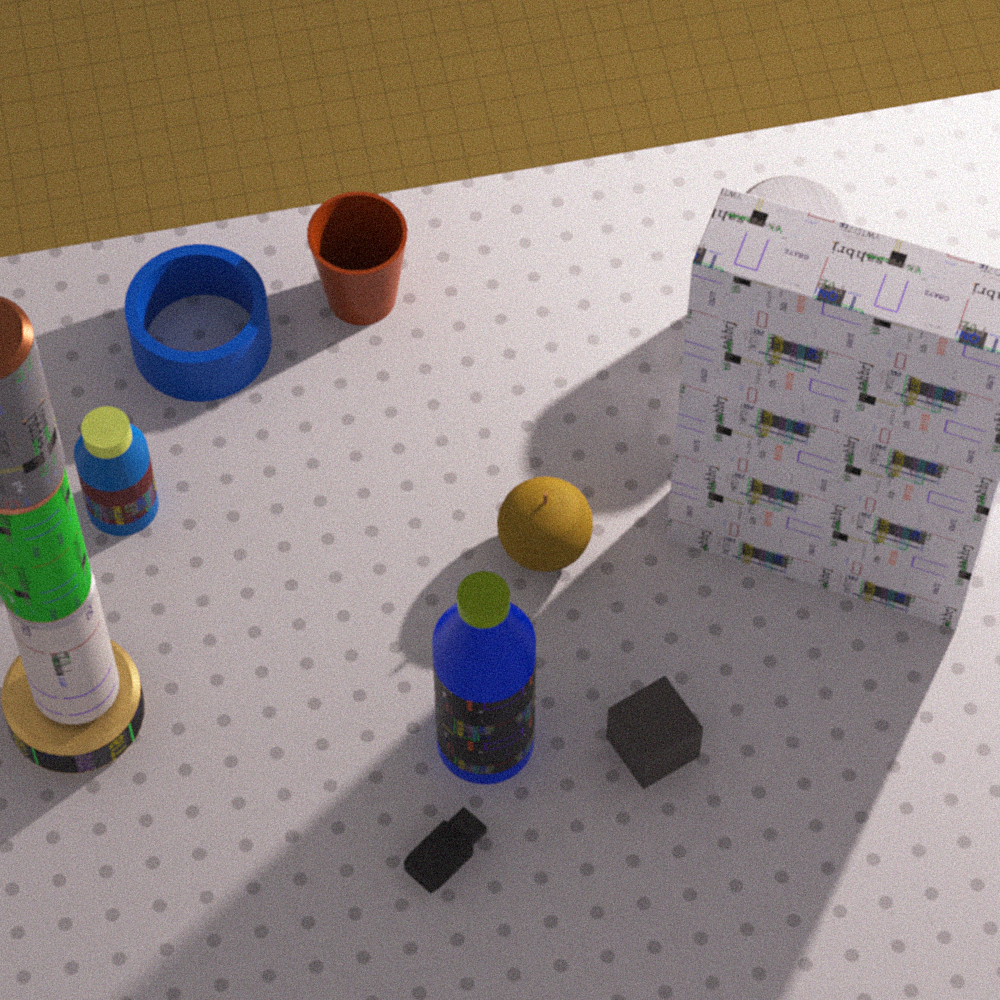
Depth check: is the can at (44, 559) in front of pixel (438, 574) from the camera's point of view?
=> Yes.
If I'm looking through this camera, how far away is pixel (118, 229) in centimetres? No need to be exact.
=> Approx. 315 centimetres.
What depth does the camera see the box at (838, 407) at in centimetres? No need to be exact.
=> Approx. 174 centimetres.
Going by depth from the camera, is pixel (635, 747) the nearer one relative to pixel (332, 186)?
=> Yes.
